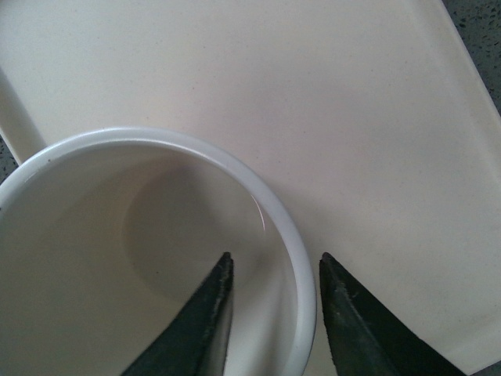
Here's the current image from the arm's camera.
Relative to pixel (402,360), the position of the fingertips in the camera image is higher.
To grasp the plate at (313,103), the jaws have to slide right.
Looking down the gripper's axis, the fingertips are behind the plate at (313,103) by 0.088 meters.
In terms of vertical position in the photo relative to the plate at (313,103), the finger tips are further down.
